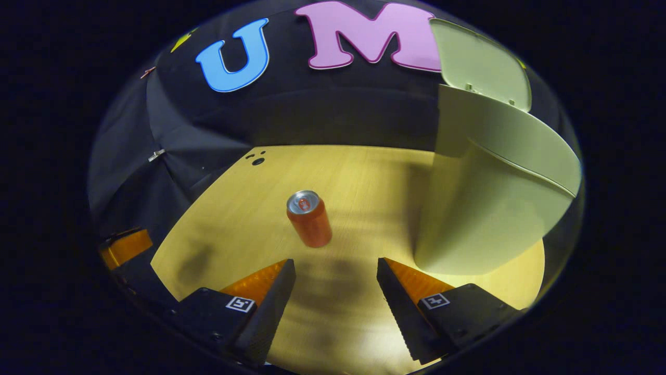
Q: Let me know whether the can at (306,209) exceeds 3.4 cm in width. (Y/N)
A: Y
